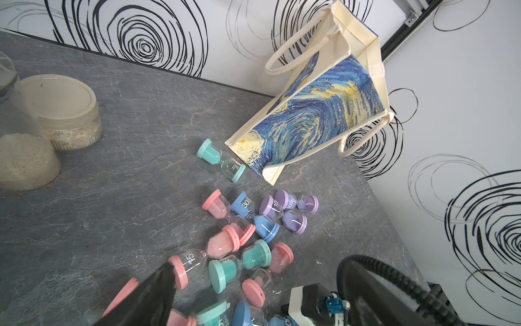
<question>Which way is the canvas bag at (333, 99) from the fingertips, left or right, and how far?</question>
<answer>5.4 inches to the right, approximately.</answer>
<question>Distance from the jaw tips to the canvas bag along the approach axis?</question>
<answer>11.3 inches along the approach axis.</answer>
<question>Compute the up-down displacement of the canvas bag from the gripper's pointing axis in the tool frame.</question>
<answer>It's 1.5 inches up.</answer>
